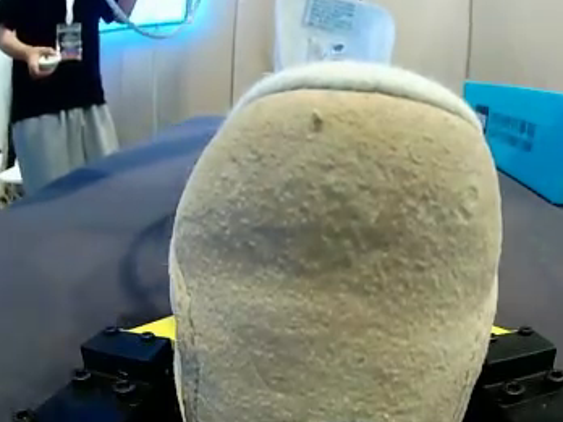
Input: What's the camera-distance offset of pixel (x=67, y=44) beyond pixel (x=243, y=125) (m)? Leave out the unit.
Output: 0.73
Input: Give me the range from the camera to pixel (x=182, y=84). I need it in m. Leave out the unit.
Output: 1.90
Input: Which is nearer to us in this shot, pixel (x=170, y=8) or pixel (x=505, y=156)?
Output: pixel (x=505, y=156)
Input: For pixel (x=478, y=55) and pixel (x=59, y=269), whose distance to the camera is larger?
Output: pixel (x=478, y=55)
